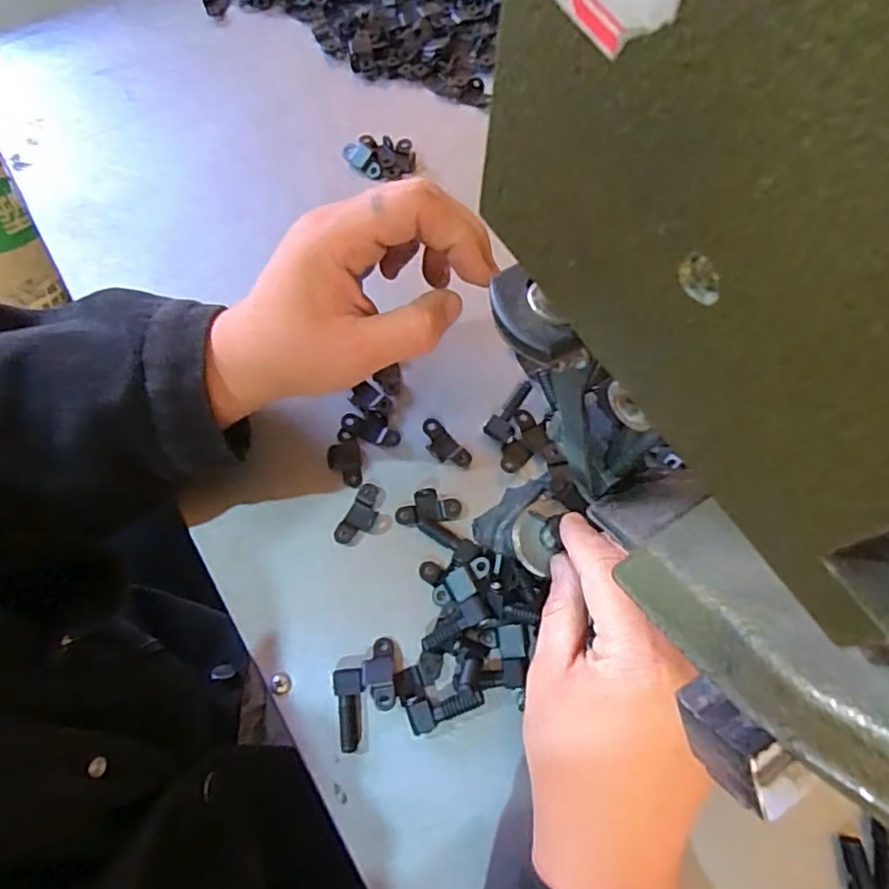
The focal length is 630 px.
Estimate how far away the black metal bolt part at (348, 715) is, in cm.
29.6
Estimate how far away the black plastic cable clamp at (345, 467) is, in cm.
34.1
